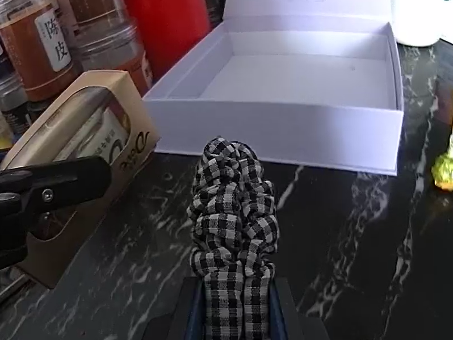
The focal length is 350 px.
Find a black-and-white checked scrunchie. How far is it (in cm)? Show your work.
Location: (234, 206)
Edges: (191, 265), (273, 261)
Span in the image = sqrt((273 - 191)**2 + (265 - 261)**2) = 82 px
True span ~ 2.9 cm
Distance from the camera = focal length * true span / span in the image = 350 * 2.9 / 82 = 12.4 cm
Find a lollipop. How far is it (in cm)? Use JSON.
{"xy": [447, 166], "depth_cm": 22.4}
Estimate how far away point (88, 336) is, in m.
0.20
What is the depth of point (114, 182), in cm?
16.4
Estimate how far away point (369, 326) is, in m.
0.18
